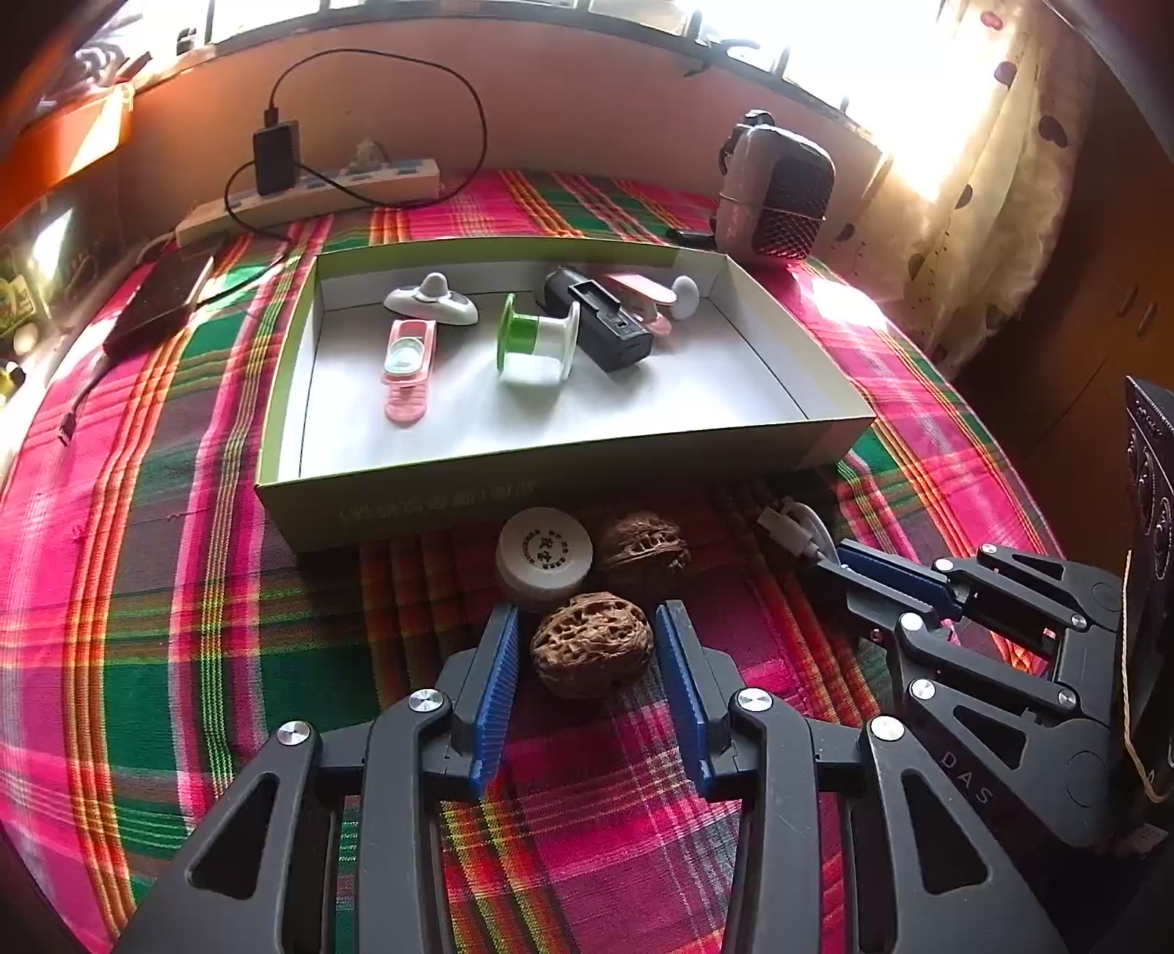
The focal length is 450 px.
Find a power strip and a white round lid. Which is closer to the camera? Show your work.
Power strip: at (315, 196), depth ≈ 26.5 cm
White round lid: at (543, 554), depth ≈ 12.2 cm
Depths: 12.2 < 26.5
Answer: white round lid
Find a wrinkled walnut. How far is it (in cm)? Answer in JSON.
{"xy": [593, 644], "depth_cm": 10.4}
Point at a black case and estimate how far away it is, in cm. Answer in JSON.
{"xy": [602, 321], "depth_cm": 19.4}
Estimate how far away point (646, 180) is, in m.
0.468
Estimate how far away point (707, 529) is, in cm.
16.3
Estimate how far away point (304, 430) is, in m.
0.149
